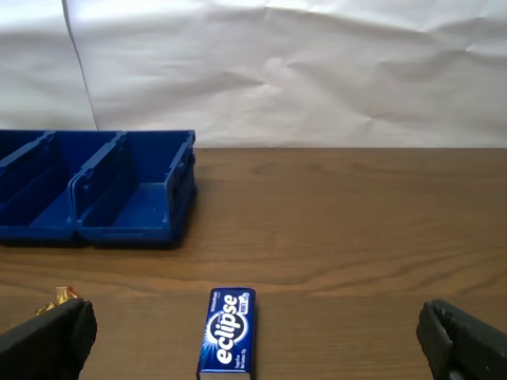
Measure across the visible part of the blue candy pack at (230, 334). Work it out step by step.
Physical size ≈ 3.7 cm
Edge pixels: (204, 333), (254, 335)
Size in the image = √((254 - 204)² + (335 - 333)²) = 50 px
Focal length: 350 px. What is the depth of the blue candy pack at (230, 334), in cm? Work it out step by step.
Distance = focal length × physical size / size in the image = 350 × 3.7 / 50 = 25.9 cm
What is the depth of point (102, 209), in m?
0.389
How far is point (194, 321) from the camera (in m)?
0.298
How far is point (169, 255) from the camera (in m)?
0.372
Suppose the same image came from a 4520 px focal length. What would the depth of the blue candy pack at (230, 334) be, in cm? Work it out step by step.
Distance = focal length × physical size / size in the image = 4520 × 3.7 / 50 = 334.5 cm
